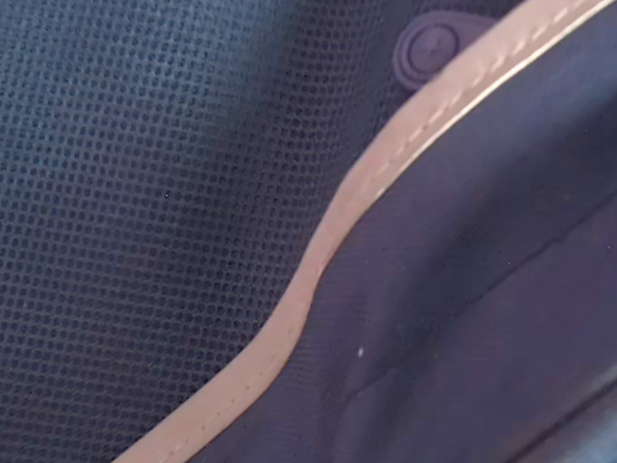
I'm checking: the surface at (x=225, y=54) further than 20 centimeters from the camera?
No.
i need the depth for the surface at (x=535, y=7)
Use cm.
7.6 centimeters.
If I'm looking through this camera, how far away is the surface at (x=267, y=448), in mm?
118 millimeters.
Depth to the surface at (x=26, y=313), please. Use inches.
4.9 inches.
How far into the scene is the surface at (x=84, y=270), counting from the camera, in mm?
125 millimeters.
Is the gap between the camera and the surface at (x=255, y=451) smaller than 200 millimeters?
Yes.
